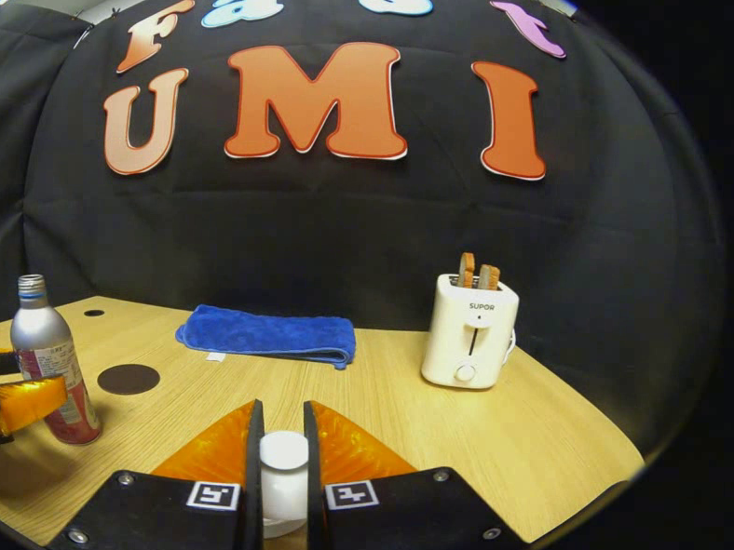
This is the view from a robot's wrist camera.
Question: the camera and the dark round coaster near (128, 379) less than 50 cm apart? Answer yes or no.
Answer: yes

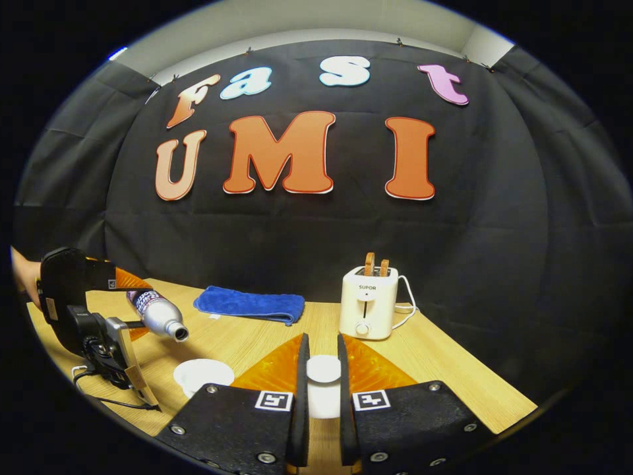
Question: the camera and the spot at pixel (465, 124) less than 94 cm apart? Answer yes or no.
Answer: yes

